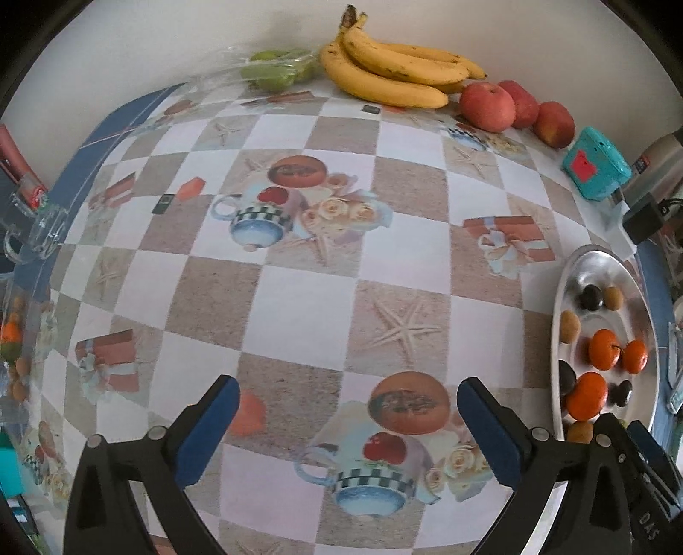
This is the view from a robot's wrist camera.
the spot at (531, 237) distance from lens - 19.7 cm
distance the spot at (265, 512) to the spot at (397, 243) - 21.0 cm
farther from viewpoint the spot at (397, 243) vs the spot at (400, 144) - The spot at (400, 144)
